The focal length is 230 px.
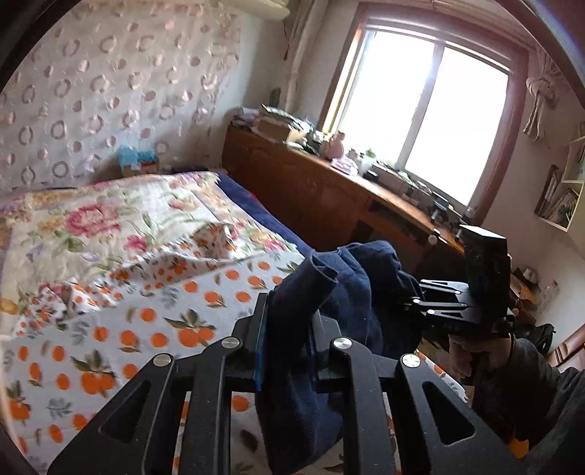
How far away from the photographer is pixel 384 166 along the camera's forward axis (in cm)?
152.0

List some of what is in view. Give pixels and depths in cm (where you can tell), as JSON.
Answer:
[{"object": "navy blue garment", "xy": [351, 292]}, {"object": "wooden cabinet", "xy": [311, 194], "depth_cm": 153.1}, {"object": "window", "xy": [431, 110]}, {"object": "floral quilt", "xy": [110, 219], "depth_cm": 68.9}]

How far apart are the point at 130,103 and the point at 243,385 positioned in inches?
76.11

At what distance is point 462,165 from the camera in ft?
3.830

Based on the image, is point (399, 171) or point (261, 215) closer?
point (261, 215)

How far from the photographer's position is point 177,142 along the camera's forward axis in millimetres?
1637

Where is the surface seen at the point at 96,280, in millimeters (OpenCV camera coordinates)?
(-542, 98, 466)

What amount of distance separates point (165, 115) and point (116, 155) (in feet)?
1.677

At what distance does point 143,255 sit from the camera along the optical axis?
614 millimetres

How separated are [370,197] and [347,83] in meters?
1.156

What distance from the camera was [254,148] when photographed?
5.805 ft

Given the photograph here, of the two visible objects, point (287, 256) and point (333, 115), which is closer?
point (287, 256)

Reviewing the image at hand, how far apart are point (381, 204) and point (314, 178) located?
0.488 metres

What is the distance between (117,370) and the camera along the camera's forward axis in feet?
0.523

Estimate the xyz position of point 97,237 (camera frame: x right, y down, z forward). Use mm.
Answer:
(-674, -31, 594)

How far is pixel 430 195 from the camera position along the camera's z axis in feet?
4.164

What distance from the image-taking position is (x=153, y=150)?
59.56 inches

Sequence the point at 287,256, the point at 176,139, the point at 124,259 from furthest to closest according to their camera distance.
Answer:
the point at 176,139 → the point at 124,259 → the point at 287,256
